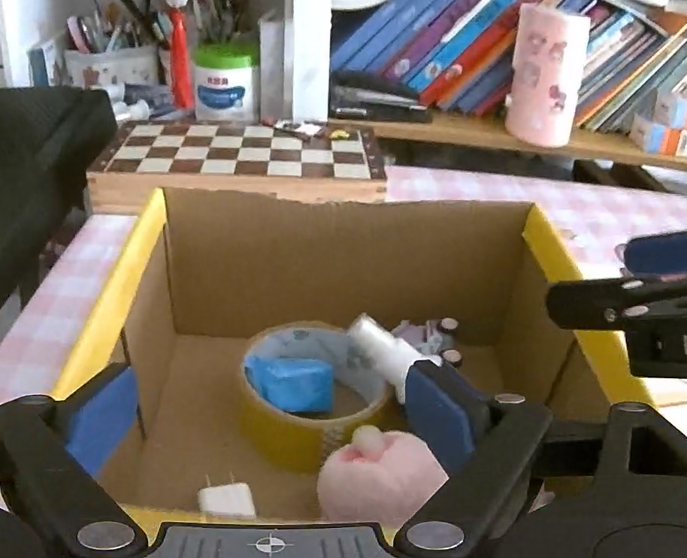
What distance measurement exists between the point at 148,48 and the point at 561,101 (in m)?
0.554

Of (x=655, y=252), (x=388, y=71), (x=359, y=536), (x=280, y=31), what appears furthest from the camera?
(x=388, y=71)

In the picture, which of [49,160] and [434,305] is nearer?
[434,305]

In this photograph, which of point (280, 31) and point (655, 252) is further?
point (280, 31)

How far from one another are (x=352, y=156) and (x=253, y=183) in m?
0.106

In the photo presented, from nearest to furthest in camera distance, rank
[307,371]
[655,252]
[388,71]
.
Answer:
[655,252]
[307,371]
[388,71]

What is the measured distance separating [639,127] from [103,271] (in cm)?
68.8

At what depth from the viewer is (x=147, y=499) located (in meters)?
0.275

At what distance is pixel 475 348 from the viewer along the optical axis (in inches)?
15.20

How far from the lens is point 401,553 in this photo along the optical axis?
0.201 ft

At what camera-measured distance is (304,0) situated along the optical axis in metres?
0.537

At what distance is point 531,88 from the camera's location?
0.609 metres

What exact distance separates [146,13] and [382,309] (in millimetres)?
635

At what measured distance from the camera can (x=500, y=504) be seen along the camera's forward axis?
0.230 ft

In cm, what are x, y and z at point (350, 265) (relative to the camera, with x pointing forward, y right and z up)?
(34.8, 0.4, 0.8)

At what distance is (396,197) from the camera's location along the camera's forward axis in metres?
0.580

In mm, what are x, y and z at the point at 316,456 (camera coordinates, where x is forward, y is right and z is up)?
(290, -13, -95)

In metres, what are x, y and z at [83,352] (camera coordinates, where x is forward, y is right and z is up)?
(0.202, -0.101, -0.030)

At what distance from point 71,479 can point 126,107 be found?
716 millimetres

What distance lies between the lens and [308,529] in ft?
0.209

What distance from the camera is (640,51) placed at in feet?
2.119

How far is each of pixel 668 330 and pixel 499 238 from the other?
206 millimetres

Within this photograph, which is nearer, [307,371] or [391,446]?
[391,446]
